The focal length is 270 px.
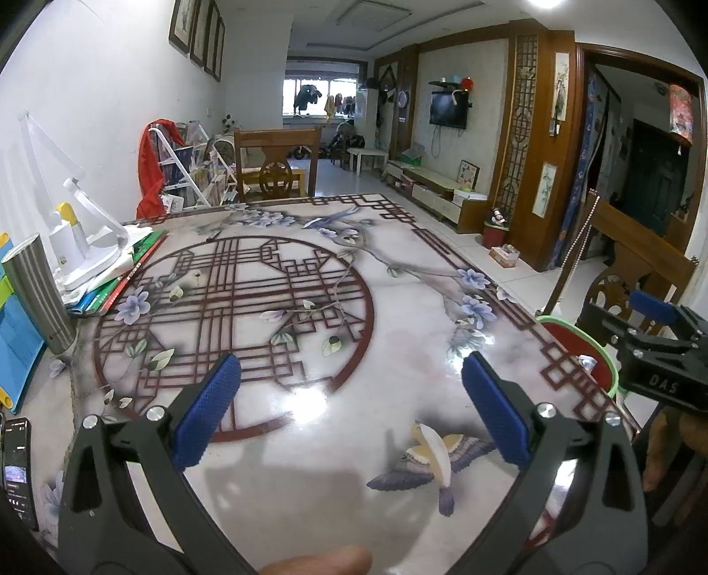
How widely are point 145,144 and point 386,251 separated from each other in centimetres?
105.0

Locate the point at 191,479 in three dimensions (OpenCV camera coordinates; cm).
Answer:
(-13.6, 17.1, 15.2)

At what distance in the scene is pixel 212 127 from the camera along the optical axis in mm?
2252

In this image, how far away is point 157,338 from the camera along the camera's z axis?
28.0cm

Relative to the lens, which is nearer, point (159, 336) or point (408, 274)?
point (159, 336)

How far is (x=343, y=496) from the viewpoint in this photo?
0.164 m

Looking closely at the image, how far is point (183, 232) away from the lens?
0.547 metres

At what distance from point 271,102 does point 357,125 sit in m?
2.281

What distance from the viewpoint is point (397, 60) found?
351.5 centimetres

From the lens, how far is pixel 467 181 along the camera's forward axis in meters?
2.823

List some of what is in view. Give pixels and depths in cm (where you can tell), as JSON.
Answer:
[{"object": "table", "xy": [389, 340], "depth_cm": 31.9}, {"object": "white desk lamp", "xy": [83, 239]}]

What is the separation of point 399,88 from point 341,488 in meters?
4.820

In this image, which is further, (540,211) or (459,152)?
(459,152)

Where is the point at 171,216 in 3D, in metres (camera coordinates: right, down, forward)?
(-0.516, -0.176, 0.640)

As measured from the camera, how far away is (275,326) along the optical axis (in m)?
0.327

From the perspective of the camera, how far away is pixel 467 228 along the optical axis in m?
2.628

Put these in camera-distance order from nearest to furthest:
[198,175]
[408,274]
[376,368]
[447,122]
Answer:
[376,368], [408,274], [198,175], [447,122]

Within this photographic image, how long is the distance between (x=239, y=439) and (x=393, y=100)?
4985 millimetres
